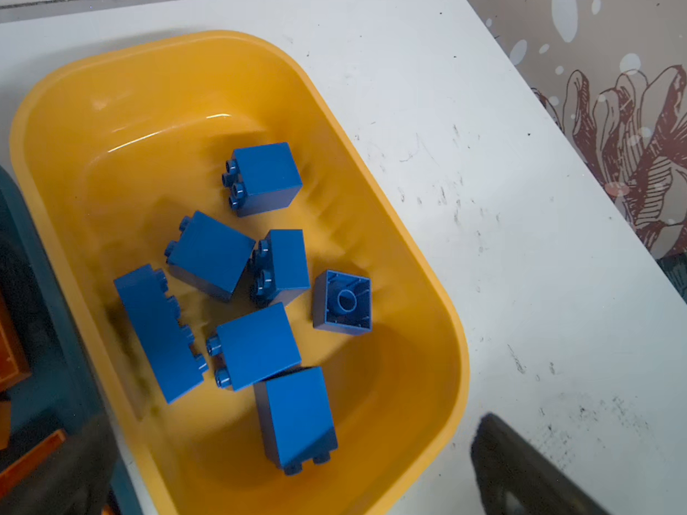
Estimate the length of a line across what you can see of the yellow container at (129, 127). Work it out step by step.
Physical span ~ 16.4 cm
Edge pixels: (91, 360), (399, 221)
Apparent span = sqrt((399 - 91)**2 + (360 - 221)**2) = 338 px
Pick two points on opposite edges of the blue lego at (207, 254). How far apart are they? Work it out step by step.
Physical span ~ 3.9 cm
Edge pixels: (178, 240), (242, 272)
Apparent span = sqrt((242 - 178)**2 + (272 - 240)**2) = 72 px
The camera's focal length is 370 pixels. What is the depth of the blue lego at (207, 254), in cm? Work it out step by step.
Distance = focal length * physical span / apparent span = 370 * 3.9 / 72 = 20.0 cm
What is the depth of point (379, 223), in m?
0.22
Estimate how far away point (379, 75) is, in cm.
35.1
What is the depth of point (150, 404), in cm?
18.3
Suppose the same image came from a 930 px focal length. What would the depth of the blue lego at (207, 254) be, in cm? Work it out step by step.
Distance = focal length * physical span / apparent span = 930 * 3.9 / 72 = 50.4 cm
